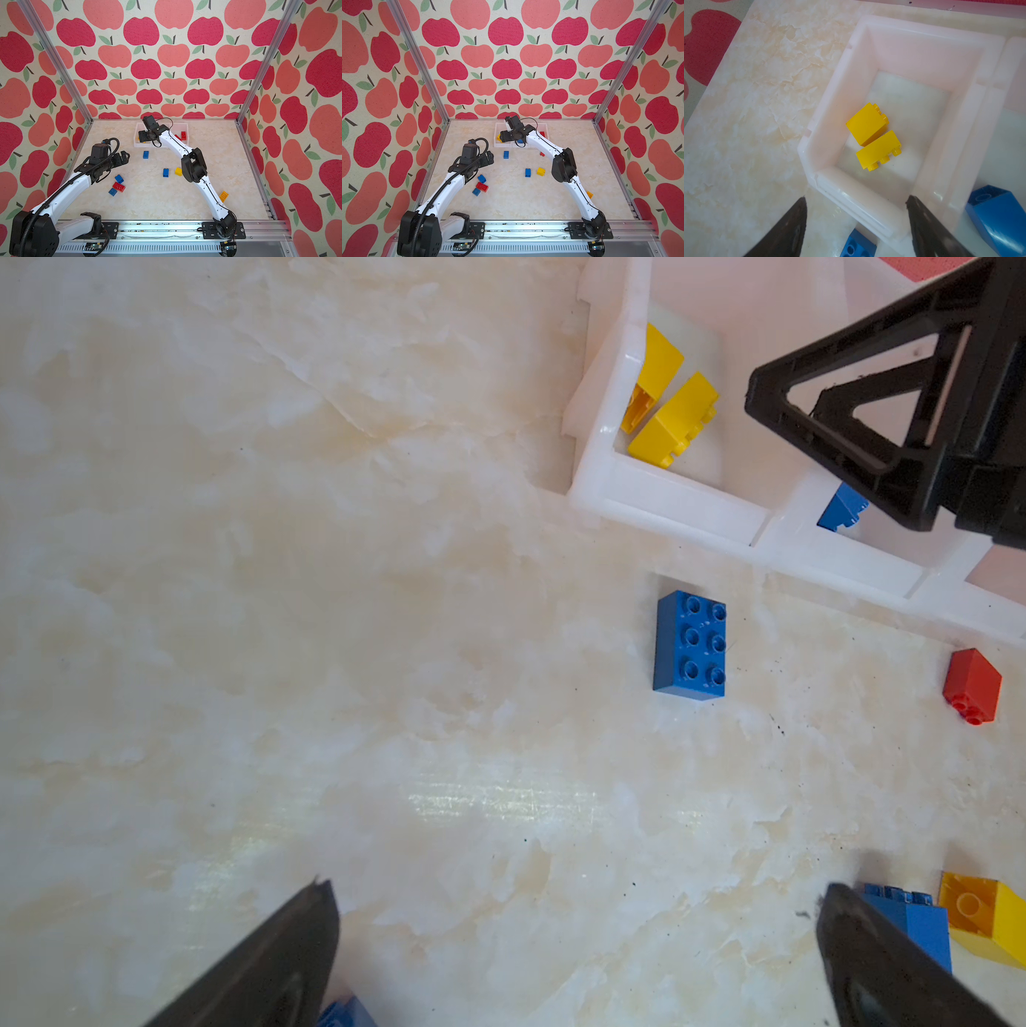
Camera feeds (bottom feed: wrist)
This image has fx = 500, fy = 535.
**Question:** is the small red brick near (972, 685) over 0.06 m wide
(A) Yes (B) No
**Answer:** B

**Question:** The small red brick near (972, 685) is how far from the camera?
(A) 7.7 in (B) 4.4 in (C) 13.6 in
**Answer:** C

